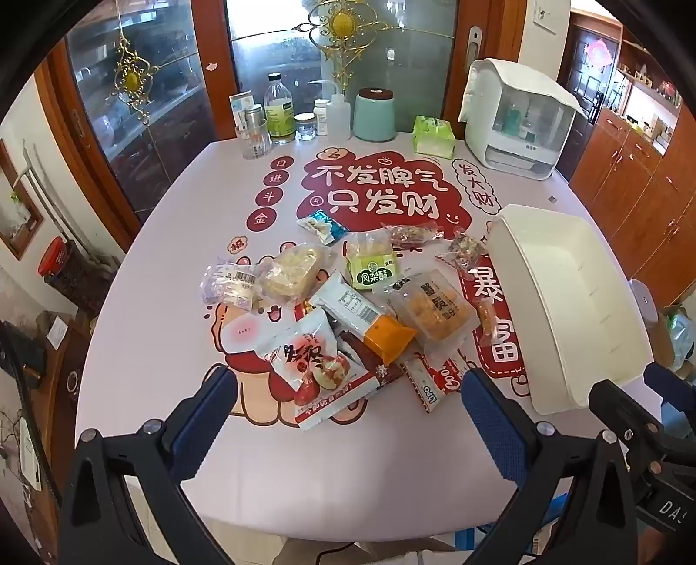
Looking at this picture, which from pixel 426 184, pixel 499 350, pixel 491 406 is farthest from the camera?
pixel 426 184

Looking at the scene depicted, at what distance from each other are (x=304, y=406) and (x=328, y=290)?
0.136 meters

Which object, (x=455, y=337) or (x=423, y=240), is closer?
(x=455, y=337)

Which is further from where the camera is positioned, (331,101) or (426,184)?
(331,101)

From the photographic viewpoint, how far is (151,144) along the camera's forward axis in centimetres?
106.9

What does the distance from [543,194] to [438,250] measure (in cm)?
41.9

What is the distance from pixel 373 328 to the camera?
0.284 metres

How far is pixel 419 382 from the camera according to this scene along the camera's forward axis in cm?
27.7

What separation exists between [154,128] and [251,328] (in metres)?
1.618

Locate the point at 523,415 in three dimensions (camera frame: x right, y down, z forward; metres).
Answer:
(0.060, 0.041, 0.069)

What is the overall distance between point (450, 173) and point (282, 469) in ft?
2.043

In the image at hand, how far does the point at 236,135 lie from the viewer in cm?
58.4

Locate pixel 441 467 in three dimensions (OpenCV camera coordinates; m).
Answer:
(0.104, 0.189, 0.235)

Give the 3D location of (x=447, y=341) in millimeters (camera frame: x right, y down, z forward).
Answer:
(111, 51, 278)

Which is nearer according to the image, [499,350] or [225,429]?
[225,429]

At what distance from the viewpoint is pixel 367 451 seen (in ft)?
0.820

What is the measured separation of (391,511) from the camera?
0.691 feet

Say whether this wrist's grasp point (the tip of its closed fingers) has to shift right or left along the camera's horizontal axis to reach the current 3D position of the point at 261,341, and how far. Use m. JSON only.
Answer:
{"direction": "left", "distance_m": 0.105}

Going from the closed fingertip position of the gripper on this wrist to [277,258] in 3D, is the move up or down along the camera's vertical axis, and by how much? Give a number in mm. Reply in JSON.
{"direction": "up", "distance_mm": 83}

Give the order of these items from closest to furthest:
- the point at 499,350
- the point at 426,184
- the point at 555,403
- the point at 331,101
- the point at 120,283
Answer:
1. the point at 555,403
2. the point at 499,350
3. the point at 120,283
4. the point at 426,184
5. the point at 331,101

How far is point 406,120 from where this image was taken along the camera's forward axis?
0.642 metres

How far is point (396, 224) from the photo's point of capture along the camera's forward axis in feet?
1.405

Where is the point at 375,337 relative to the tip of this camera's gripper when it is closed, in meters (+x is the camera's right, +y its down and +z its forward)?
(0.031, 0.011, 0.149)

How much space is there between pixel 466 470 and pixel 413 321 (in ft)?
0.609

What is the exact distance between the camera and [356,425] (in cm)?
26.5

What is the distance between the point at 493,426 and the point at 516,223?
0.405m

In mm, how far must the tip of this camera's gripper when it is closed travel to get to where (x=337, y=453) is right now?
179
